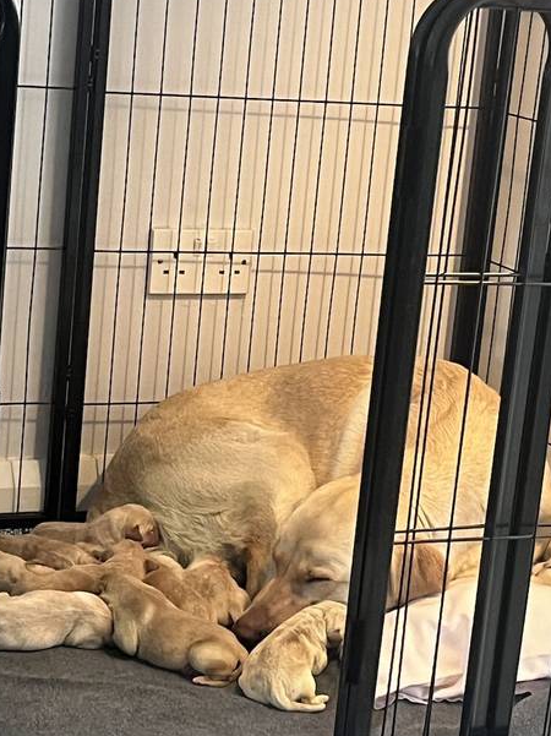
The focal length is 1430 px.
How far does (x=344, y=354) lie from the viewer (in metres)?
3.64

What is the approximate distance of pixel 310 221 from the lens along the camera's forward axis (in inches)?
139

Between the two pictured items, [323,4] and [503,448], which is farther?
[323,4]

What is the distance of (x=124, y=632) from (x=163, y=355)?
988mm

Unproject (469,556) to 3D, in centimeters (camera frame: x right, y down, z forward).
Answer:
(39, 38, 289)

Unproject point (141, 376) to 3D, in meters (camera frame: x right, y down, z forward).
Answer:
(-0.33, 0.02, 3.48)

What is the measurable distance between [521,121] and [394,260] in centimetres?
190

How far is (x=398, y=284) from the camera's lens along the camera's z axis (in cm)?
177

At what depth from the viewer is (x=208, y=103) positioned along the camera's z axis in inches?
132

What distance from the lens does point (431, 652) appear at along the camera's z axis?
2603 millimetres

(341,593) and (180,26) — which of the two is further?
(180,26)

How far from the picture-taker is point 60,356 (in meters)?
3.31

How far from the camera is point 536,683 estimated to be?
2.57 meters

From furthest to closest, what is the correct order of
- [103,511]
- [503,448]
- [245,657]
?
[103,511]
[245,657]
[503,448]

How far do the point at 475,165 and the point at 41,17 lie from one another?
1146 millimetres

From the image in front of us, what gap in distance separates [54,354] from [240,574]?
2.36 ft

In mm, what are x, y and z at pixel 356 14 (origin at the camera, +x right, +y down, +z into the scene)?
(195, -846, 3430)

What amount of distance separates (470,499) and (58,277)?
1.10m

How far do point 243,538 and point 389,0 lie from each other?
1363 millimetres

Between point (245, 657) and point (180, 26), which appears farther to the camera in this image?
point (180, 26)

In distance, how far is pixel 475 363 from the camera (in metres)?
3.61

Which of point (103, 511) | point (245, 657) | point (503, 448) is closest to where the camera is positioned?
point (503, 448)

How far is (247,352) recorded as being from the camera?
3553mm
